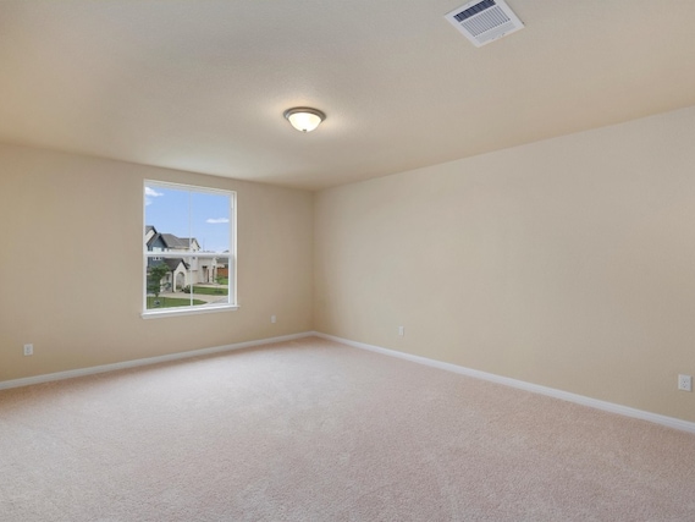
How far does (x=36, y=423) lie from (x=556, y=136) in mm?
5038

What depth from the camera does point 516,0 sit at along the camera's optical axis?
1652 mm

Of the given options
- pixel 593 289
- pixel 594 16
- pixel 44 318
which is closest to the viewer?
pixel 594 16

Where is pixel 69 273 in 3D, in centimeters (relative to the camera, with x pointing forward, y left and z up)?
(408, 302, -13)

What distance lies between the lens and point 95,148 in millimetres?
3872

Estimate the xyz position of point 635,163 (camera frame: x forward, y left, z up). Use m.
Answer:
(2.98, -2.38, 0.81)

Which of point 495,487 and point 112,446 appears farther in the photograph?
point 112,446

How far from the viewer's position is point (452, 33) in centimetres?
190

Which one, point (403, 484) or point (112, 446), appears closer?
point (403, 484)

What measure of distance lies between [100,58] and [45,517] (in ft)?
8.08

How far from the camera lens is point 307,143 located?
145 inches

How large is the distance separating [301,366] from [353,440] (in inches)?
75.8

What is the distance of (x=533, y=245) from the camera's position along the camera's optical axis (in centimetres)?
361

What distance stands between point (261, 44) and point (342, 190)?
3.72 meters

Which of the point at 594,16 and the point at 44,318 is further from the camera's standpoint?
the point at 44,318

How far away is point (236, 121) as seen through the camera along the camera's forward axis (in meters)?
3.10

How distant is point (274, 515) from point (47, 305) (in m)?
3.57

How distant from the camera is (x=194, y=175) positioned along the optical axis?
4934mm

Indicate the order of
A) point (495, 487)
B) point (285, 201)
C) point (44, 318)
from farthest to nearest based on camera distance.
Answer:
point (285, 201) → point (44, 318) → point (495, 487)

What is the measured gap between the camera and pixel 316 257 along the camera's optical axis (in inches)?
243

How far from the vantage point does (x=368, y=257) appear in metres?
5.30

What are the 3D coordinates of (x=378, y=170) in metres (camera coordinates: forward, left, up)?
(4.75, -0.40, 1.17)

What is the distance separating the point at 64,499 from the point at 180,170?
3752mm
